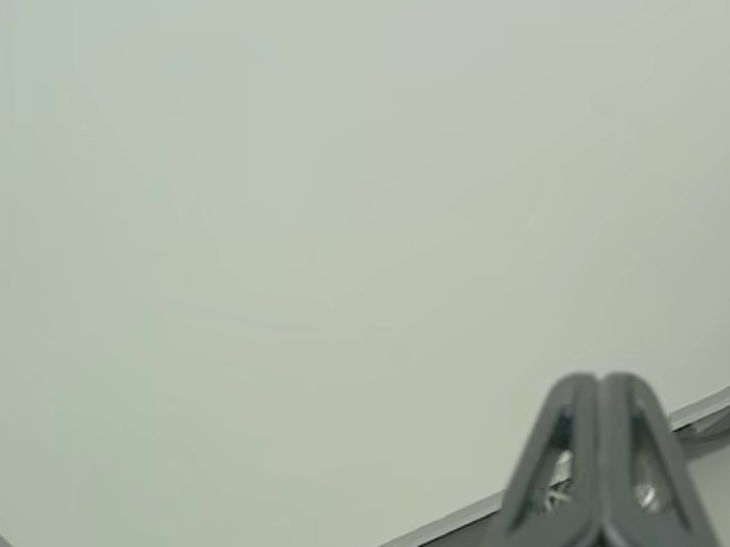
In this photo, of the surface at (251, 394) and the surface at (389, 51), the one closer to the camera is the surface at (389, 51).
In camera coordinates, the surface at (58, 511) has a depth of 94.4 cm.
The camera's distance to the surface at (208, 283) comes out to 80.4 cm.
